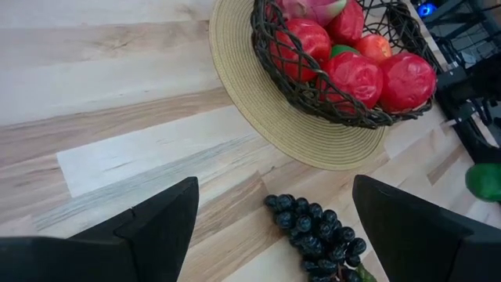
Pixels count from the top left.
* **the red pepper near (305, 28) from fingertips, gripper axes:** 6 cm right, 8 cm up and 25 cm forward
